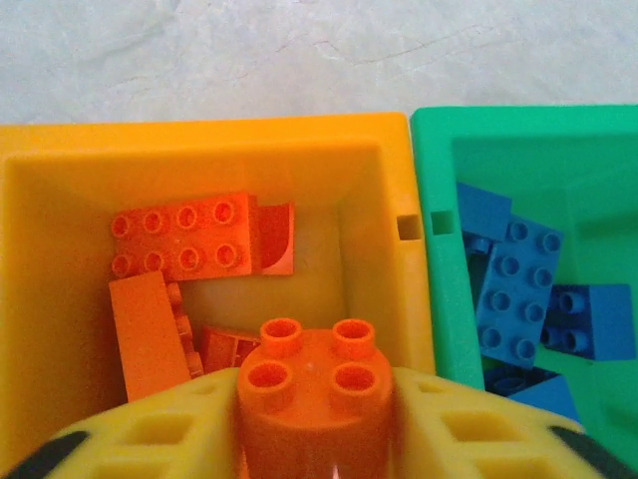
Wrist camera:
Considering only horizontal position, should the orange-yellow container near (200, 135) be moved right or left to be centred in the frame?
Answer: right
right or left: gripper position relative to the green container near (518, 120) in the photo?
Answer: left
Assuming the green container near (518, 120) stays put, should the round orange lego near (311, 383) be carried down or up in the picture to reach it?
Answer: up
